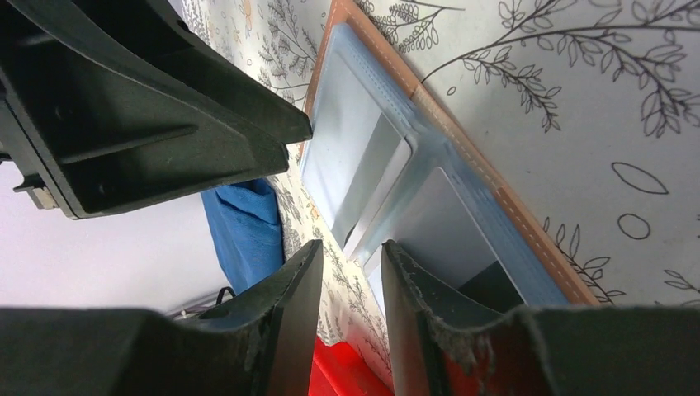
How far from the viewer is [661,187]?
0.240ft

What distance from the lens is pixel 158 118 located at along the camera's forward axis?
132mm

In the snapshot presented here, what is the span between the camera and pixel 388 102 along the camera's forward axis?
0.125 m

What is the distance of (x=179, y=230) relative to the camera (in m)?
0.667

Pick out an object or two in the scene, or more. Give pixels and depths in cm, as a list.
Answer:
- pale card (351, 148): 15.4 cm

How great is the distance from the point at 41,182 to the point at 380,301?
0.491ft

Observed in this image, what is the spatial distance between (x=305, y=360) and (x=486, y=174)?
0.253ft

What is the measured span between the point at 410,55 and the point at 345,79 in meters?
0.030

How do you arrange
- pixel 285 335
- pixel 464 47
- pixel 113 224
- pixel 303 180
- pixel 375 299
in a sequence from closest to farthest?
pixel 285 335, pixel 464 47, pixel 375 299, pixel 303 180, pixel 113 224

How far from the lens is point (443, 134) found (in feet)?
0.389

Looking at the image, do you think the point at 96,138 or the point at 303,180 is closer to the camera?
the point at 96,138

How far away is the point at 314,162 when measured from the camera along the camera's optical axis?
192 millimetres

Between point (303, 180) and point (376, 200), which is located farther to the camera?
point (303, 180)

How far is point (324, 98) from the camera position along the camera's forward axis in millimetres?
161

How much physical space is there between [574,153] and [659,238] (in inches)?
1.00

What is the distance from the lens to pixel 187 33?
0.554 feet

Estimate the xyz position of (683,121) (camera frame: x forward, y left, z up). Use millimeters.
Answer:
(67, -63, 15)

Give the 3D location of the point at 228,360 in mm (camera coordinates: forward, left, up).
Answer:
(47, 17, -21)
